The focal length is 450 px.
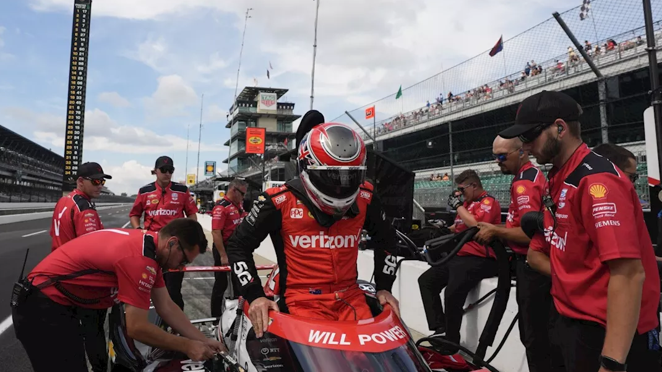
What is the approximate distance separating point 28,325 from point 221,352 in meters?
1.17

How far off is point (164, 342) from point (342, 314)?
959 mm

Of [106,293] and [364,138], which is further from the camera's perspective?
[364,138]

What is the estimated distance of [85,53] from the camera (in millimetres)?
45328

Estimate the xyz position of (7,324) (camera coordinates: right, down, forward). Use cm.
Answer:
(-406, 173, 568)

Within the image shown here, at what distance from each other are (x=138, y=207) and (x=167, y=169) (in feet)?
2.53

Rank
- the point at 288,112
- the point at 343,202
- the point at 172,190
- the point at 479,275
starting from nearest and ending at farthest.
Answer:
1. the point at 343,202
2. the point at 479,275
3. the point at 172,190
4. the point at 288,112

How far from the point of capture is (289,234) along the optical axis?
253cm

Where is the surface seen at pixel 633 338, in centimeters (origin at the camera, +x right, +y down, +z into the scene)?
(118, 60, 175)

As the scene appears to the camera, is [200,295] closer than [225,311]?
No

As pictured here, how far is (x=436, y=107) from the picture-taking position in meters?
21.4

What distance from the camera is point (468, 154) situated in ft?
53.6

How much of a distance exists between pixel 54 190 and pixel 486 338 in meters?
73.8

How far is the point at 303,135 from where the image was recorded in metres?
3.36

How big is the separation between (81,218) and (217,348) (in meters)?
2.88

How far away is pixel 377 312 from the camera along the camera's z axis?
2.49m

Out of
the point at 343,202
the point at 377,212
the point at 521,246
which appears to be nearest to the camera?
the point at 343,202

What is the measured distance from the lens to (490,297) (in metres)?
4.32

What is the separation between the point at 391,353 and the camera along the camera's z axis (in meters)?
1.82

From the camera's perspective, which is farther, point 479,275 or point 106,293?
point 479,275

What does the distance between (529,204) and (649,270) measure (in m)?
1.42

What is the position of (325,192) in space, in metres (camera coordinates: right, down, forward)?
(-0.03, 0.03, 2.38)

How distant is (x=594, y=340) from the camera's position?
1.88 metres
